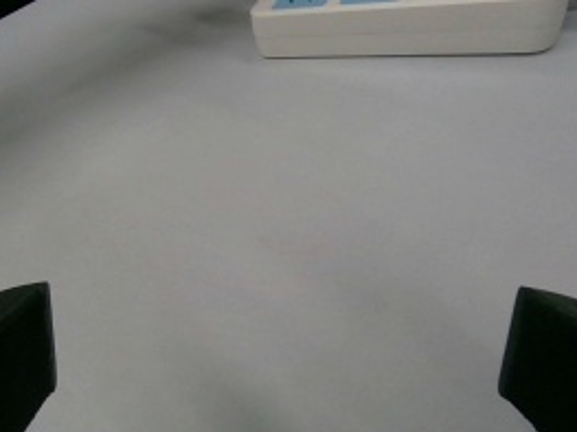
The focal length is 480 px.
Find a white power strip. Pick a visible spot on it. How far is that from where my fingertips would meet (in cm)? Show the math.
Where the fingertips would meet: pixel (265, 290), depth ≈ 11.2 cm
White power strip: pixel (303, 27), depth ≈ 27.8 cm
Forward = object depth - fingertip depth = 27.8 - 11.2 = 16.6 cm
Right of the fingertips ≈ 3.6 cm
Down from the fingertips ≈ -14.4 cm
Total distance = √(forward² + right² + down²) = √(16.6² + 3.6² + (-14.4)²) = 22.3 cm
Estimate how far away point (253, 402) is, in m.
0.163
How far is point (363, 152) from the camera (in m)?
0.228
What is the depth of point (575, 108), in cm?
20.9
